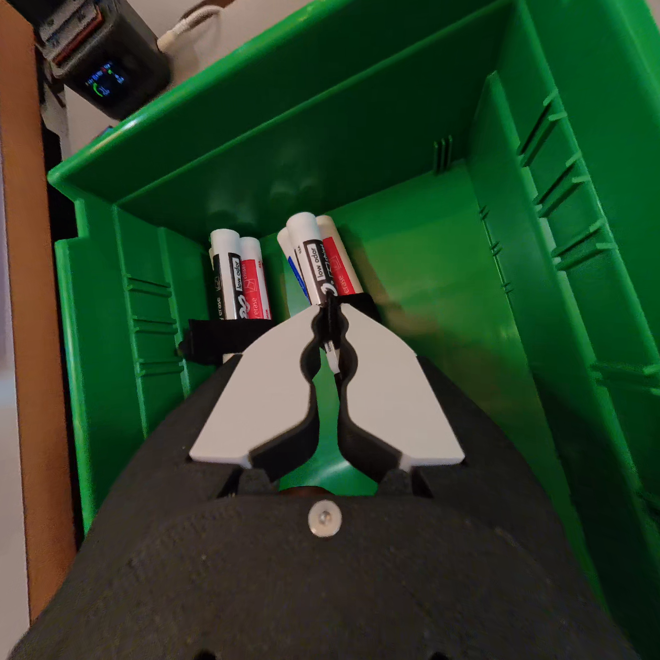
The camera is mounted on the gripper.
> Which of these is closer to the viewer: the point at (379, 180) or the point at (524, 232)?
the point at (524, 232)
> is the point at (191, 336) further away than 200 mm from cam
no
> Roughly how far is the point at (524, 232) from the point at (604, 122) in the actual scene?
about 52 mm
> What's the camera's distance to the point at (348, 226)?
about 190 mm
